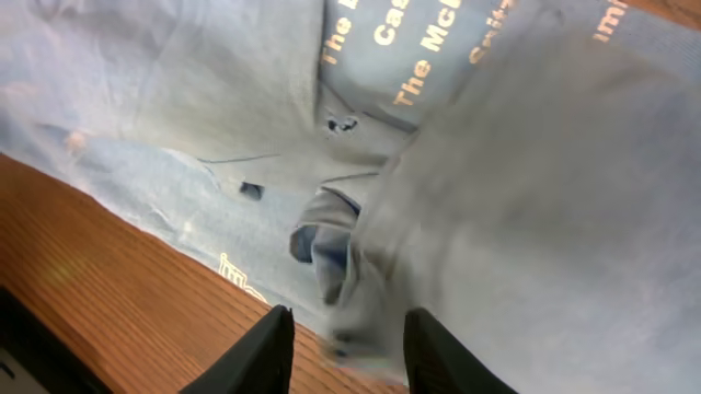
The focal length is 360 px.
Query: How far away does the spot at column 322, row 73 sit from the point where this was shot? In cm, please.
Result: 15.5 centimetres
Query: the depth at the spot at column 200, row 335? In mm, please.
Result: 224 millimetres
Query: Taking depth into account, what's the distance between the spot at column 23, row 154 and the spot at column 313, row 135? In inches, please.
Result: 8.4 inches
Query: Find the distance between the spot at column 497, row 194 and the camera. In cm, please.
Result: 12.3 centimetres
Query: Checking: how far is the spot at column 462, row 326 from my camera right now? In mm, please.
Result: 130 millimetres
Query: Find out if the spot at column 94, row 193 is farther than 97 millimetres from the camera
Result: Yes
